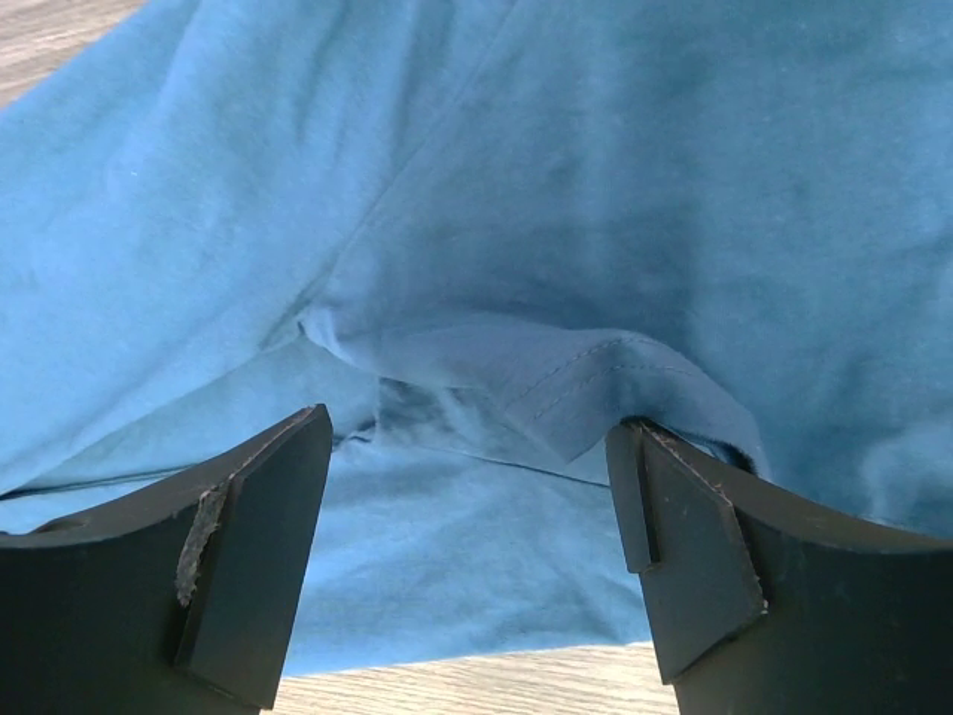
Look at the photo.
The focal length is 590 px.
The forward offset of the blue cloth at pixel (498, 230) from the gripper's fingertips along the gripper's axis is 6.1 centimeters.
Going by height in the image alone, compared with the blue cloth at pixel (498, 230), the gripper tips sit lower.
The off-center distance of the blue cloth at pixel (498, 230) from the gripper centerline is 0.8 centimeters right.
